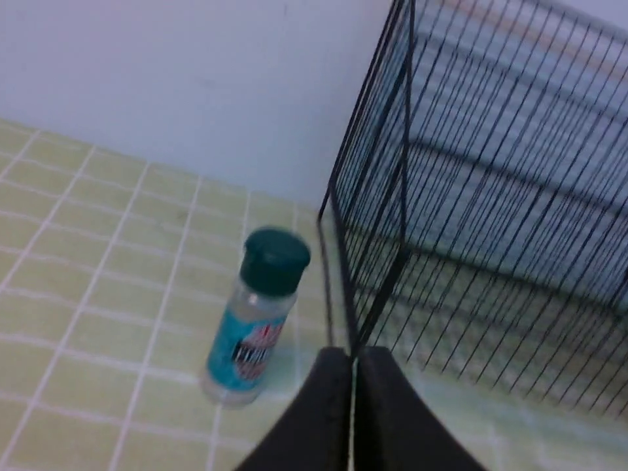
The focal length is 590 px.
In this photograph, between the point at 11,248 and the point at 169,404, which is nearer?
the point at 169,404

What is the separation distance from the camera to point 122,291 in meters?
0.408

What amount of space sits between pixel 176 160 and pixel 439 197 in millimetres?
260

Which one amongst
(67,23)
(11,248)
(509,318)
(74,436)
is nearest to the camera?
(74,436)

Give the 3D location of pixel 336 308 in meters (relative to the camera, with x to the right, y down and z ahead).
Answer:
(0.018, 0.059, 0.474)

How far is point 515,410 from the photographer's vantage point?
17.79 inches

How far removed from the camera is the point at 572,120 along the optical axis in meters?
0.557

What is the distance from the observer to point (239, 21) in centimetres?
50.6

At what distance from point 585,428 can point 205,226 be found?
1.160 feet

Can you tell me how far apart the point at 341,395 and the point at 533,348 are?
0.493 meters

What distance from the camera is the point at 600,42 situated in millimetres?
521

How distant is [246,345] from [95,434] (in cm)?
8.9

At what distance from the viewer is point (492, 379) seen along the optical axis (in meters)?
0.473

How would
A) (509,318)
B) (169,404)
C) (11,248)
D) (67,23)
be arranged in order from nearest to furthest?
(169,404) < (11,248) < (67,23) < (509,318)

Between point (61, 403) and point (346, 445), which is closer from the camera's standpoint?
point (346, 445)

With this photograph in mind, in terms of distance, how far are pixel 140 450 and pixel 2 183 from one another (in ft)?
0.848

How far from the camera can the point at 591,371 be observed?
542 mm

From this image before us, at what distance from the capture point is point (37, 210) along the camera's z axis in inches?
17.75

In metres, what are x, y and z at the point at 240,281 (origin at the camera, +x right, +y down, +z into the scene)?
(-0.040, 0.025, 0.326)

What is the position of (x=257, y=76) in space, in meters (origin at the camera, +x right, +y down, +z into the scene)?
(-0.050, -0.141, 0.532)

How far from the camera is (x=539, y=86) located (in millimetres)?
539

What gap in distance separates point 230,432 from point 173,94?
318mm

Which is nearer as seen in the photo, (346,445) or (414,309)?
(346,445)
